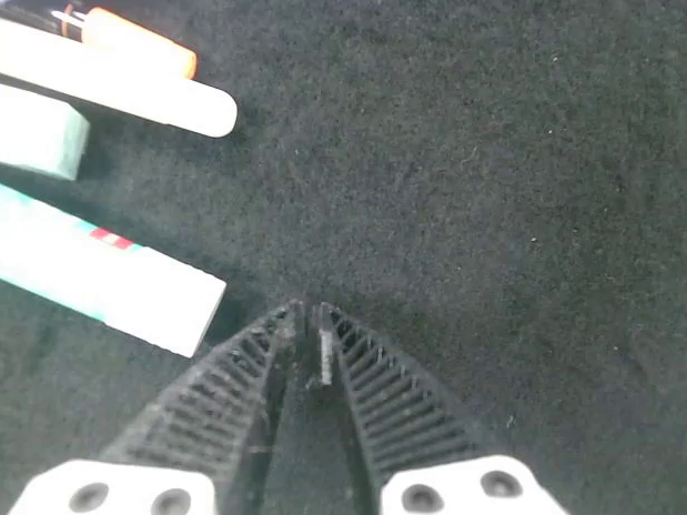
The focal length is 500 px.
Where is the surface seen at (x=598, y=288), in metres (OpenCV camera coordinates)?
(0.079, 0.009, 0.157)

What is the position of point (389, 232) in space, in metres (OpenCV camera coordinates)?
(0.013, -0.007, 0.148)

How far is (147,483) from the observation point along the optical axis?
2.93 inches

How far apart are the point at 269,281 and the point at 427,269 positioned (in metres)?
0.047

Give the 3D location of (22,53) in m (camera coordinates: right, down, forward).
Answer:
(-0.081, -0.051, 0.125)

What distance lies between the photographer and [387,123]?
149 millimetres

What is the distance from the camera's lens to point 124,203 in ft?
0.453

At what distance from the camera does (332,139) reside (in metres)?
0.147

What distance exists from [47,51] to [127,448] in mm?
101

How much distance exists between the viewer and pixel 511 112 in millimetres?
155

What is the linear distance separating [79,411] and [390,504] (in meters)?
0.100

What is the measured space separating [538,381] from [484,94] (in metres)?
0.089

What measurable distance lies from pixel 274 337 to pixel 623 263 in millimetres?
114

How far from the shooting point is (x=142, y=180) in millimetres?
139

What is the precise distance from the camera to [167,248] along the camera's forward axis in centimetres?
13.9

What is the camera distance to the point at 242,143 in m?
0.143

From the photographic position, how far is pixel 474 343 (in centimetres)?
15.1

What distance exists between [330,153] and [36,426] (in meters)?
0.109
